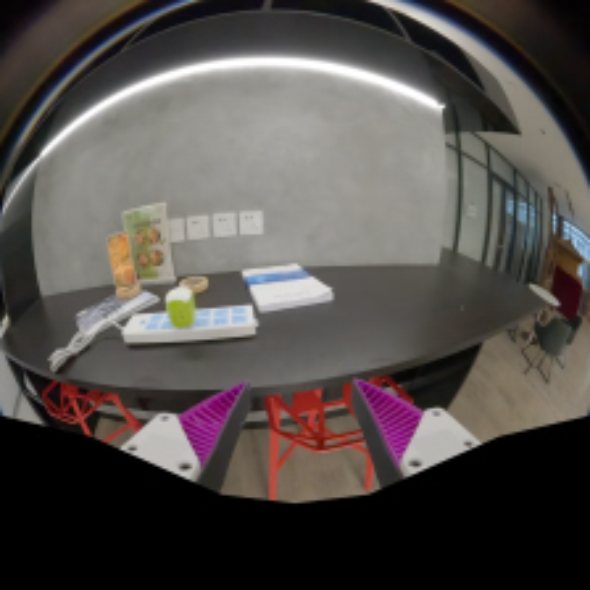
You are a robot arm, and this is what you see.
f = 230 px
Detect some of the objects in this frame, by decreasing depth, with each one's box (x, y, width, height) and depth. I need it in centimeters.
- white wall socket: [240, 211, 23, 23]; 82.7 cm
- white wall socket: [213, 213, 24, 24]; 80.8 cm
- white wall socket: [187, 216, 24, 24]; 79.0 cm
- white wall socket: [169, 219, 15, 23]; 76.4 cm
- tape roll: [179, 277, 29, 18]; 69.3 cm
- white paper stack: [242, 263, 93, 50]; 68.6 cm
- tape roll: [116, 282, 26, 18]; 63.0 cm
- white power strip: [121, 306, 137, 39]; 48.2 cm

